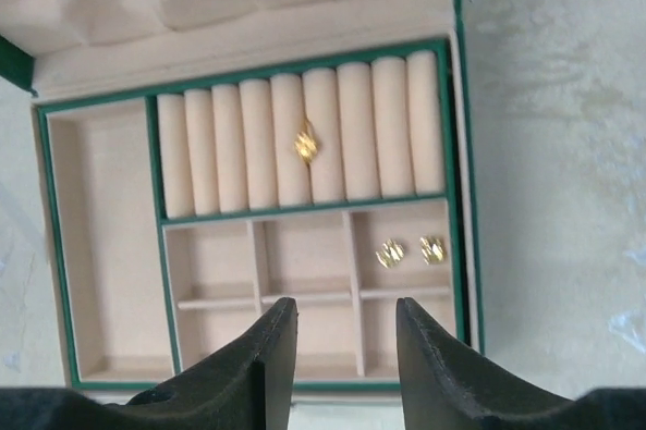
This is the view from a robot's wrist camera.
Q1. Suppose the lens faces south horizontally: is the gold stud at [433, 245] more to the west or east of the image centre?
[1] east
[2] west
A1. 2

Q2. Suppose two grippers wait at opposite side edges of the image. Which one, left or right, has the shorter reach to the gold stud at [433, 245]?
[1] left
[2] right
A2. 2

